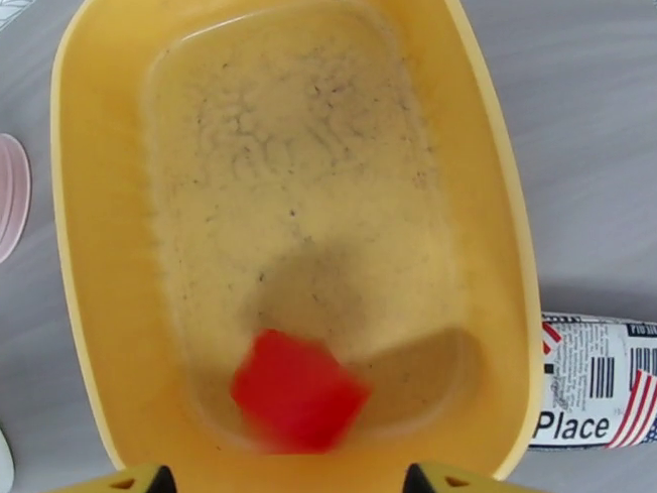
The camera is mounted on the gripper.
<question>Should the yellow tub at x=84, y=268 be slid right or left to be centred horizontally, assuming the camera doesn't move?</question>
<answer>right</answer>
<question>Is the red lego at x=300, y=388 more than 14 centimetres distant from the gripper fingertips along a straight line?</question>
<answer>no</answer>
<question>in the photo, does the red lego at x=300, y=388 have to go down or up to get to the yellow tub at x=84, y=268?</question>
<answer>up</answer>
